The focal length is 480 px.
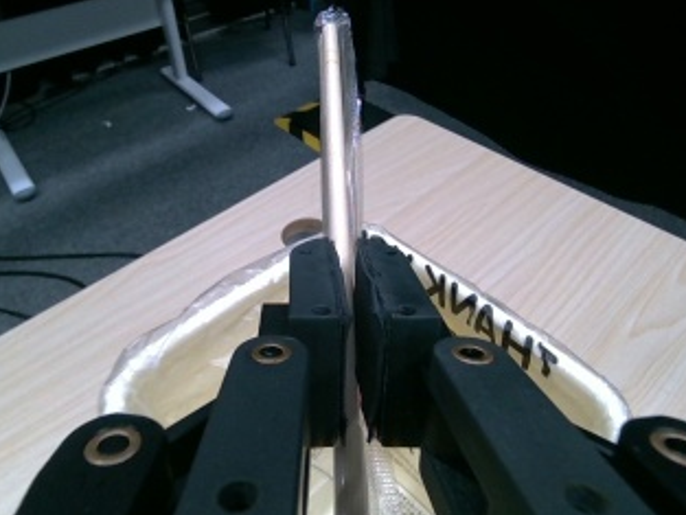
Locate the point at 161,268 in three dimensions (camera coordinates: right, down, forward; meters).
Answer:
(-0.168, 0.010, 0.425)

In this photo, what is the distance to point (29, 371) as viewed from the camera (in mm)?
344

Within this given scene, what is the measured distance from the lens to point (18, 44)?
1.514 meters

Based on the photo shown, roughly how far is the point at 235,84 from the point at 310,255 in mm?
2131

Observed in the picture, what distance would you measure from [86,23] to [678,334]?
1.931 m

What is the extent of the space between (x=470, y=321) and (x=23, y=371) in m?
0.331

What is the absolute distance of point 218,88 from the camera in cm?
201.4

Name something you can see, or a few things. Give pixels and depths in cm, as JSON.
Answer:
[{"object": "wrapped straw", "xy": [338, 136], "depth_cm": 14.2}]

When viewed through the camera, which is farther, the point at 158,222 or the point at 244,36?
the point at 244,36

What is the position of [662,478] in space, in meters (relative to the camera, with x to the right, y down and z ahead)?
(0.036, 0.025, 0.056)

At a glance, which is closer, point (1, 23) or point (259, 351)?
point (259, 351)

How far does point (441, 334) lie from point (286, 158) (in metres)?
1.632

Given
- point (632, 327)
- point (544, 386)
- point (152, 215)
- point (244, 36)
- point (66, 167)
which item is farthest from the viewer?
point (244, 36)

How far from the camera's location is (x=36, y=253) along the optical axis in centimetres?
129.9

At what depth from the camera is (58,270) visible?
1254 millimetres

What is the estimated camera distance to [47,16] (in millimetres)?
1529

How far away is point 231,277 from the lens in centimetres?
22.3

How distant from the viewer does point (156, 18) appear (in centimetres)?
179.0
